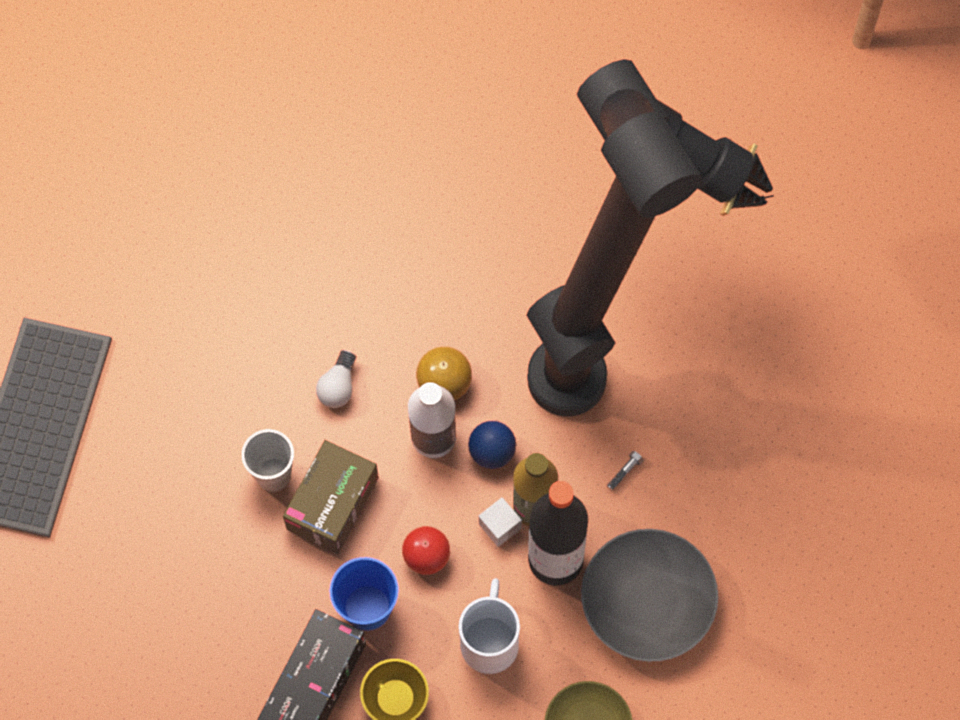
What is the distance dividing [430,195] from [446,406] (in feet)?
1.315

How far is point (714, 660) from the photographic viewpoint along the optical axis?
3.192m

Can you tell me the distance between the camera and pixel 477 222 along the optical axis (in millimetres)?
3422

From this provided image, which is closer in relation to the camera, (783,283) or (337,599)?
(337,599)

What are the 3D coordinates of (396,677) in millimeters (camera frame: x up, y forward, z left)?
(-425, 3180, 112)

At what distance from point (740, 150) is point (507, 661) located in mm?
741

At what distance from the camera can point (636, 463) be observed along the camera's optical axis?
3280 millimetres

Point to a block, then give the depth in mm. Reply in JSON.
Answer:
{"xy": [500, 522], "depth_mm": 3219}

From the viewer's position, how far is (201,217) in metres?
3.428

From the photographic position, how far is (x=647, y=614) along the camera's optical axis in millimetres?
3211

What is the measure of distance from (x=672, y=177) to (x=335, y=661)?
83.0 centimetres

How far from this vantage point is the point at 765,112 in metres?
3.482

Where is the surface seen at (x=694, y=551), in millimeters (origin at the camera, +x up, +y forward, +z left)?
(-259, 3208, -290)

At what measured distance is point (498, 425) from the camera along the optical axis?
3250 millimetres

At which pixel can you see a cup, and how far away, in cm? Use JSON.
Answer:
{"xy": [269, 459], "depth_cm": 329.2}

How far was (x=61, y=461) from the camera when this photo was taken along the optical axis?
328.0 centimetres

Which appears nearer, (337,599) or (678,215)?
(337,599)

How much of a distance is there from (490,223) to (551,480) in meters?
0.467
